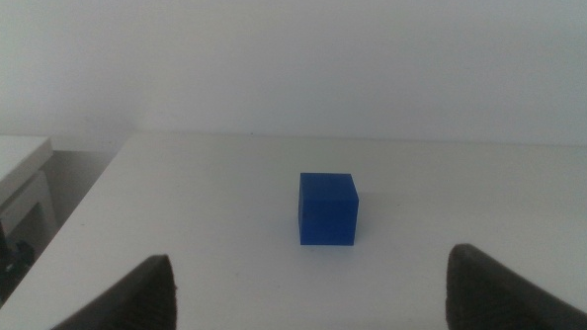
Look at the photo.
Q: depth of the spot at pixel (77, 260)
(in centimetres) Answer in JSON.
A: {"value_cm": 38.1}
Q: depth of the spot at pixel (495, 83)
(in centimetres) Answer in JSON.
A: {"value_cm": 60.1}
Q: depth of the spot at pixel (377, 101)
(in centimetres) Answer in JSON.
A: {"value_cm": 61.0}
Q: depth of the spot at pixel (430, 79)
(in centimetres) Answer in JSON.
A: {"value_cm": 59.7}
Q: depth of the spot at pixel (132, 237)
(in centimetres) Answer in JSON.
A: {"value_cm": 41.3}
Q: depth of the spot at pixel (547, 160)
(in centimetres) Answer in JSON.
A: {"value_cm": 60.3}
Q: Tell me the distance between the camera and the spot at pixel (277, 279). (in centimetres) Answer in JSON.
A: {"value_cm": 37.1}
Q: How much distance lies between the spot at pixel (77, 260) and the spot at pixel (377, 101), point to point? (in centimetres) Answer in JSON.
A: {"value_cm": 41.0}
